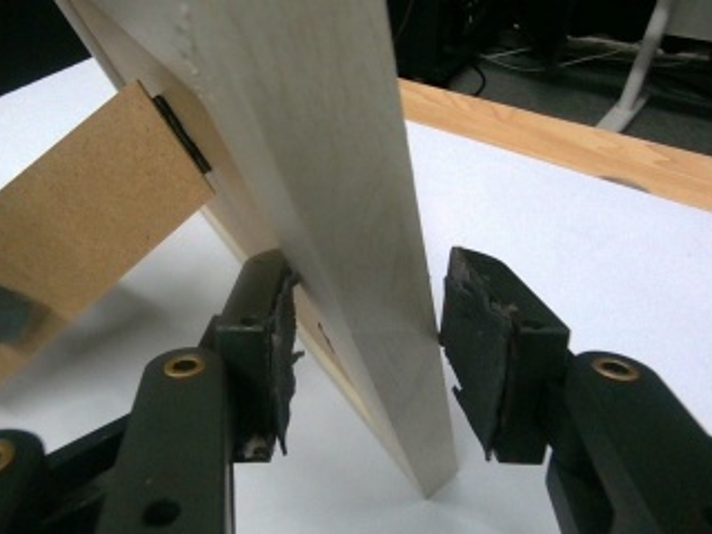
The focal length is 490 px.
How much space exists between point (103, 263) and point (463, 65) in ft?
6.203

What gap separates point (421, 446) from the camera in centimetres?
15.9

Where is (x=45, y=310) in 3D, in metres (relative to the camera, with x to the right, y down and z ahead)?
(-0.123, 0.017, 0.182)

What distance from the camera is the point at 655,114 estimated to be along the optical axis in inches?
61.48

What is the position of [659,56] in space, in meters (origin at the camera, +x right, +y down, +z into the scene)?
(1.022, -0.712, 1.700)

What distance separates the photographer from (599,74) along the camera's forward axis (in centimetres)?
177.2

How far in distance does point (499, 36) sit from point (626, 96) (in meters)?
0.623

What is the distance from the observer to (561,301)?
0.263 m

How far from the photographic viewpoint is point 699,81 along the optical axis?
1.618m

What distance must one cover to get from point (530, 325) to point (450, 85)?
1844mm

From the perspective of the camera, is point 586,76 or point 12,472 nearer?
point 12,472

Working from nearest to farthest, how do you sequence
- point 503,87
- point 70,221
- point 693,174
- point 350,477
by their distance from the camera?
point 70,221 < point 350,477 < point 693,174 < point 503,87

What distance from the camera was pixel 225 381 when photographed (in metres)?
0.064

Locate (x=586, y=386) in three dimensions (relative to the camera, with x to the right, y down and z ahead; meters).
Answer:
(0.029, 0.015, 0.064)

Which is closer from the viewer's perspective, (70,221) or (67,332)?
(70,221)

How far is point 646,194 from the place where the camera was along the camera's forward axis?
322 millimetres

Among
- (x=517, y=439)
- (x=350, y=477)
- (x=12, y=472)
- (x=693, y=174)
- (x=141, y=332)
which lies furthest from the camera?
(x=693, y=174)

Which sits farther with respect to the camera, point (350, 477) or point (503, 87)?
point (503, 87)

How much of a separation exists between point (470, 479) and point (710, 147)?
1.606 metres

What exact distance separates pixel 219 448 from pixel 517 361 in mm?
45

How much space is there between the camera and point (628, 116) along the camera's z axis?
1509 mm

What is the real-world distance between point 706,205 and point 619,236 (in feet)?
0.313

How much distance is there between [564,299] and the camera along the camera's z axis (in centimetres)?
26.3
